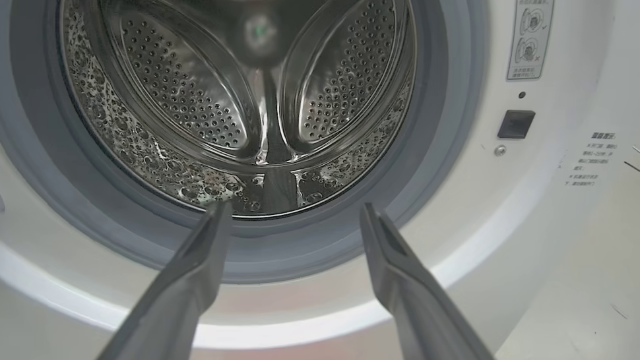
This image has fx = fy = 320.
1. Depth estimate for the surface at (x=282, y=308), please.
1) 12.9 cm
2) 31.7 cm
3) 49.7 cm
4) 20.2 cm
2
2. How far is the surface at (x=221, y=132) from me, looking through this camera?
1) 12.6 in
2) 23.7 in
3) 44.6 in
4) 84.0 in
2
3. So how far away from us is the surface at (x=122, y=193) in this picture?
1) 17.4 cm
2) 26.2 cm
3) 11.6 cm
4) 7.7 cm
2
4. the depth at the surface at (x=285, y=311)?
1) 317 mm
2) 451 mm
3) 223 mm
1
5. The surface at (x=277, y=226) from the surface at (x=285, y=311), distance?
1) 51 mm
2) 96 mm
2
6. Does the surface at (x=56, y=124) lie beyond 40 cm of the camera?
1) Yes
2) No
2
